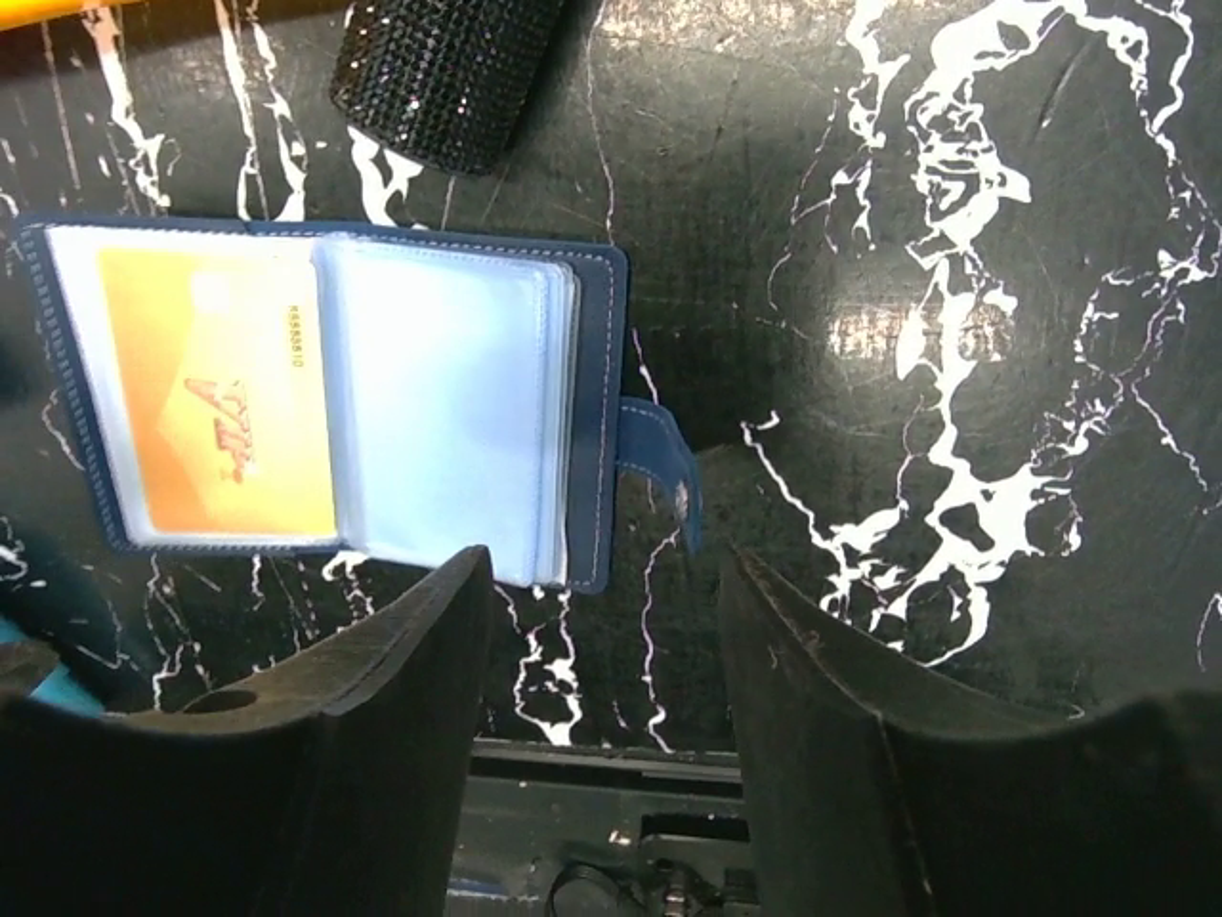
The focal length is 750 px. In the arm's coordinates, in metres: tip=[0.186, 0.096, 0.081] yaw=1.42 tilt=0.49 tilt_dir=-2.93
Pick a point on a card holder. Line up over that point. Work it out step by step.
Card holder: pixel (308, 386)
Spot straight below the gripper: (650, 446)
Offset right in the picture ≈ -0.096 m
Offset up in the picture ≈ 0.014 m
Picture right, in the arm's axes = (cos(yaw), sin(yaw)) = (cos(1.42), sin(1.42)) = (0.150, 0.989)
Picture up, in the arm's axes = (-sin(yaw), cos(yaw)) = (-0.989, 0.150)
Move = offset right × picture right + offset up × picture up = -0.096 × (0.150, 0.989) + 0.014 × (-0.989, 0.150) = (-0.028, -0.093) m
Goal = tip + move = (0.186, 0.096) + (-0.028, -0.093) = (0.158, 0.003) m
Distance to move = √((-0.028)² + (-0.093)²) = 0.097 m
Already lined up (within 0.02 m)? 0.097 ≥ 0.02, so no
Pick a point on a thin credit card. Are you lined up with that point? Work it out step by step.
Thin credit card: pixel (218, 348)
Spot straight below the gripper: (650, 446)
Offset right in the picture ≈ -0.119 m
Offset up in the picture ≈ 0.025 m
Picture right, in the arm's axes = (cos(yaw), sin(yaw)) = (cos(1.42), sin(1.42)) = (0.150, 0.989)
Picture up, in the arm's axes = (-sin(yaw), cos(yaw)) = (-0.989, 0.150)
Move = offset right × picture right + offset up × picture up = -0.119 × (0.150, 0.989) + 0.025 × (-0.989, 0.150) = (-0.043, -0.114) m
Goal = tip + move = (0.186, 0.096) + (-0.043, -0.114) = (0.143, -0.018) m
Distance to move = √((-0.043)² + (-0.114)²) = 0.122 m
Lined up (within 0.02 m)? 0.122 ≥ 0.02, so no
